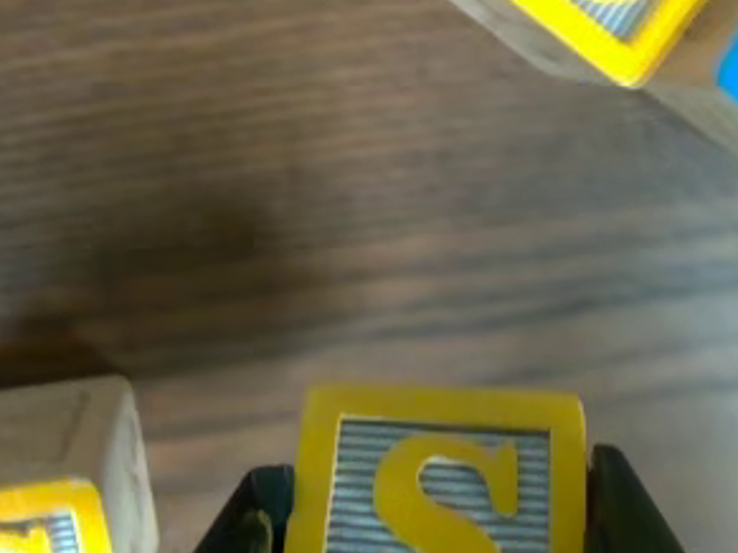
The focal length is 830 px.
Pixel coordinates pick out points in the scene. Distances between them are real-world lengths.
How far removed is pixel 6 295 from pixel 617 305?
9.7 cm

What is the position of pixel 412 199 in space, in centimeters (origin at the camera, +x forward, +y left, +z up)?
(12.9, -0.7, 1.2)

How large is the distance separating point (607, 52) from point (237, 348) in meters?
0.07

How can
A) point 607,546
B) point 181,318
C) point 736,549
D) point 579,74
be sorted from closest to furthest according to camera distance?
point 607,546 → point 579,74 → point 181,318 → point 736,549

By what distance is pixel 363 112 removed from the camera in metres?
0.12

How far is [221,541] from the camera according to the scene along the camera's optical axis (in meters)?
0.08

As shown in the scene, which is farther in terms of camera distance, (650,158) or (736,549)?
(736,549)

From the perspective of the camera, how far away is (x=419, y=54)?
123mm

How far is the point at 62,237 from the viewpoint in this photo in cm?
12.4

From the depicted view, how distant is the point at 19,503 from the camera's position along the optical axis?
103 mm

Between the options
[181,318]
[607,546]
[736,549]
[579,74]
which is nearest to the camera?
[607,546]

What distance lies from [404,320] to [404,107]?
3.5 centimetres

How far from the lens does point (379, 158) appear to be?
127 mm

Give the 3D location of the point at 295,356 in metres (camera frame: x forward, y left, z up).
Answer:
(0.135, 0.012, -0.013)

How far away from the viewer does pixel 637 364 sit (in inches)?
5.64

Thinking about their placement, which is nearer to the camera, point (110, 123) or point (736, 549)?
point (110, 123)

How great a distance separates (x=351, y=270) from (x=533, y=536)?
5.8 centimetres

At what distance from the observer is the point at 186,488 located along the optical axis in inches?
5.47

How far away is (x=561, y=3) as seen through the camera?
9.3 cm

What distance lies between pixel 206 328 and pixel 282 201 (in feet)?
0.08

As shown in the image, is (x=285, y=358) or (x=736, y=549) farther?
(x=736, y=549)

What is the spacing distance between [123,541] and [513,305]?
0.224ft

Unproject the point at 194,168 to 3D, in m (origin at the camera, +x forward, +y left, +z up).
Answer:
(0.124, 0.026, 0.016)
